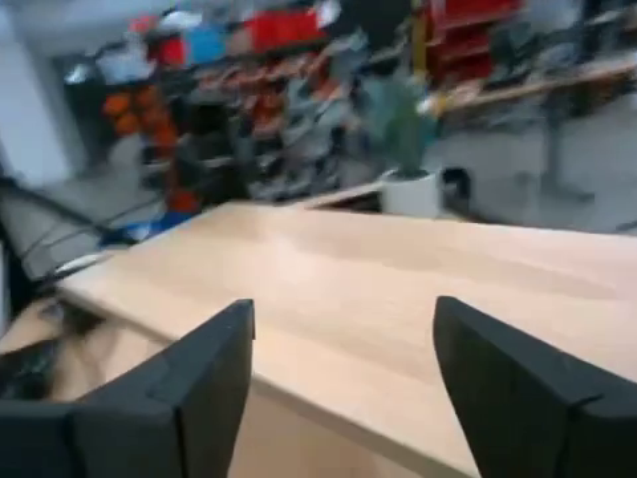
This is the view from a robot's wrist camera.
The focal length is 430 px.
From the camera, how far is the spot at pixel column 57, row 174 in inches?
156.7 inches.

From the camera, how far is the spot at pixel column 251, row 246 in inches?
13.6 inches.

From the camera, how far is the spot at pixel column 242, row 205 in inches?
17.7 inches.

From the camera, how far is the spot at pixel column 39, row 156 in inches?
154.0 inches.

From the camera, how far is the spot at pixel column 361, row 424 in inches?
6.2 inches.

